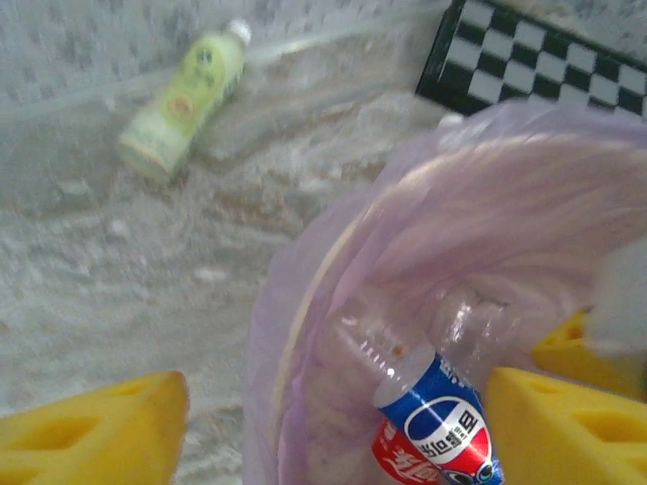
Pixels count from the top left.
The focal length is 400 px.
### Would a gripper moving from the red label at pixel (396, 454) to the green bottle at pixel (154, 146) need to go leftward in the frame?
yes

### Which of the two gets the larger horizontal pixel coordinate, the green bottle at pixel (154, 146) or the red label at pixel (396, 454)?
the red label

